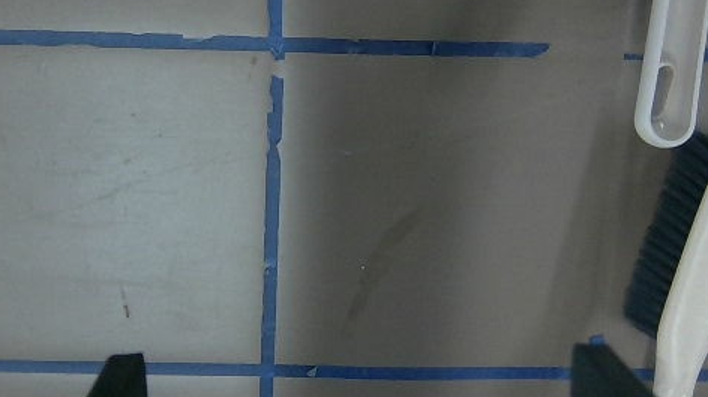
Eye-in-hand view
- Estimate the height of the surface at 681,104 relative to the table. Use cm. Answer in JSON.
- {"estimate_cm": 8.1}
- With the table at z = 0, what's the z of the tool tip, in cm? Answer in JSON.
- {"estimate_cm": 32.4}
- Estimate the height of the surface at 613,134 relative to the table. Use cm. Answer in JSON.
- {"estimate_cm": 0.0}
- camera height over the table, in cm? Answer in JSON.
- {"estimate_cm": 47.1}
